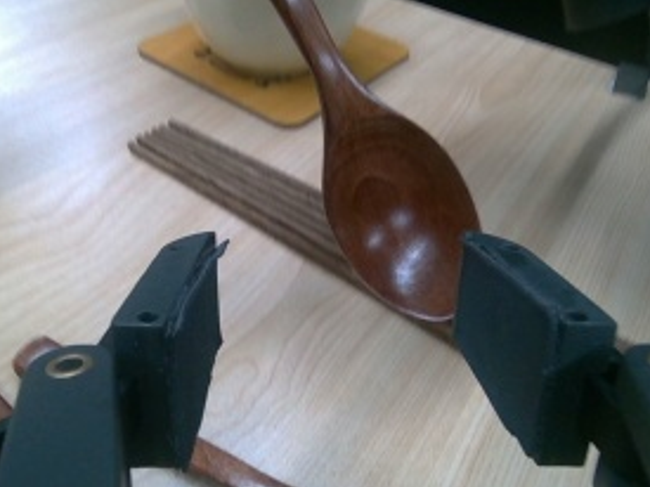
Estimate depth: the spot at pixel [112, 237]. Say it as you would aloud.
Two hundred eighteen millimetres

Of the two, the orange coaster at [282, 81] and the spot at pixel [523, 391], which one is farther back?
The orange coaster at [282, 81]

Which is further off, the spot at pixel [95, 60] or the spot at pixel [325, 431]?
The spot at pixel [95, 60]

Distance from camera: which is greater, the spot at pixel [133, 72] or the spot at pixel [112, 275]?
The spot at pixel [133, 72]

